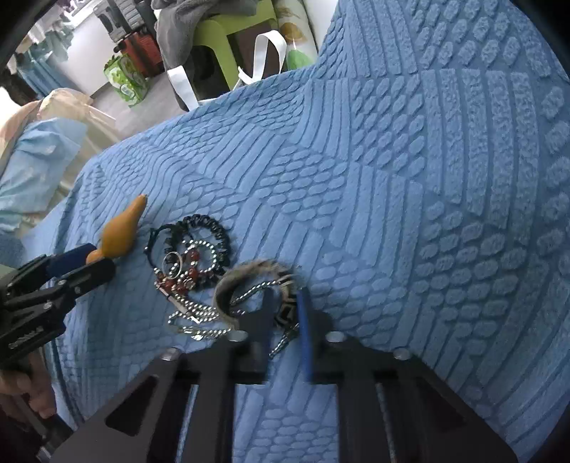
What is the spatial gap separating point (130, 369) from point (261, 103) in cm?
27.0

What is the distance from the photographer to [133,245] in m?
0.156

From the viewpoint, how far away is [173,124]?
0.192 metres

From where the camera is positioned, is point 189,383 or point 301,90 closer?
point 189,383

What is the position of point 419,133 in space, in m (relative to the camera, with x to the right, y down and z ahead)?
(0.068, -0.052, 0.084)

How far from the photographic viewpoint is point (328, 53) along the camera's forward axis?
0.129 metres

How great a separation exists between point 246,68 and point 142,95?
1.052m

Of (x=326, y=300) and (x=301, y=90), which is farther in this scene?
(x=301, y=90)

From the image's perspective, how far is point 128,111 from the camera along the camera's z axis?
94.3 cm

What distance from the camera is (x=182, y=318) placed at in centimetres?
13.5

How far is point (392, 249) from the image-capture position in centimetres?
12.2

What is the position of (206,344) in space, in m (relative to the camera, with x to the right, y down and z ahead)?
(-0.051, 0.073, 0.129)

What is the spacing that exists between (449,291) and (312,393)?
0.332 ft

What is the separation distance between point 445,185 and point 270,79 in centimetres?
18.8

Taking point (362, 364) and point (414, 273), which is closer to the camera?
point (362, 364)

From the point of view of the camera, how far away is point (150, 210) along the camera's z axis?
0.164 metres

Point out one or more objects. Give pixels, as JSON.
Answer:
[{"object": "striped woven bracelet", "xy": [228, 285]}]

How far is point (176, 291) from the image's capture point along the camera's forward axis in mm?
136
